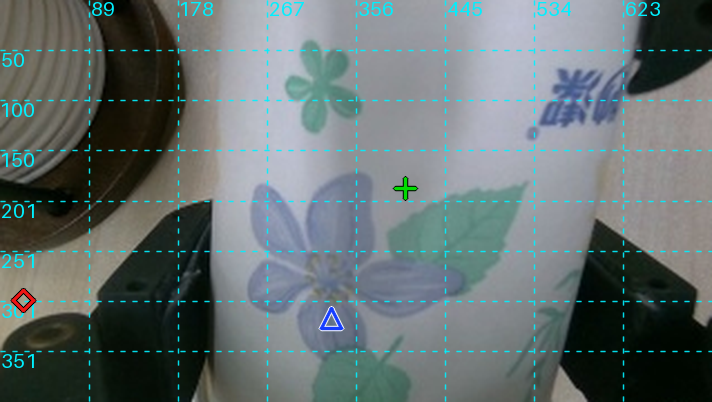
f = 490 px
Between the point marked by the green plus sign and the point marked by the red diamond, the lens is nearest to the point marked by the green plus sign.
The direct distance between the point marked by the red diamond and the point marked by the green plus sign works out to 15.0 cm.
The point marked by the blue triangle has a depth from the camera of 5.2 cm.
